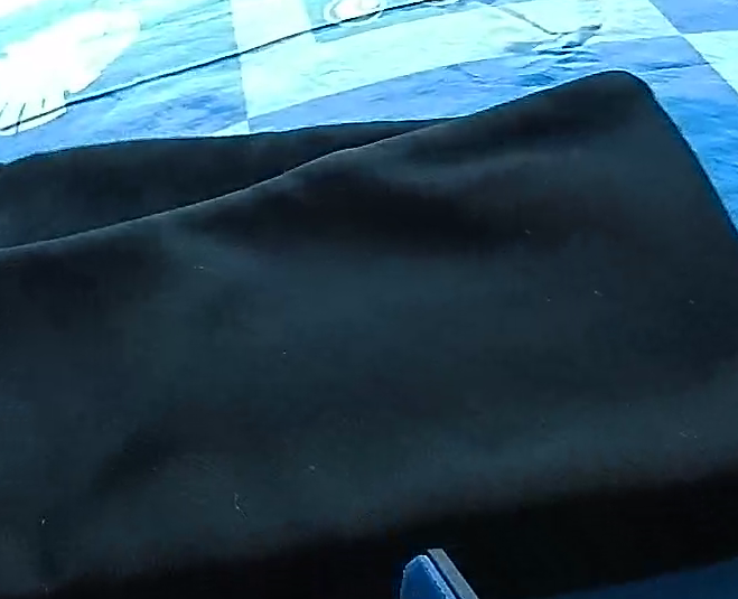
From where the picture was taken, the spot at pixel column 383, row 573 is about 15.3 cm away.
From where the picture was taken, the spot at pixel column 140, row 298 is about 20.9 cm away.
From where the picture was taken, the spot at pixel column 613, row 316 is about 18.0 cm away.
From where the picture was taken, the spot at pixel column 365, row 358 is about 18.4 cm away.
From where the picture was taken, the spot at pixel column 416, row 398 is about 17.3 cm away.
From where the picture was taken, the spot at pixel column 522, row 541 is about 15.0 cm away.
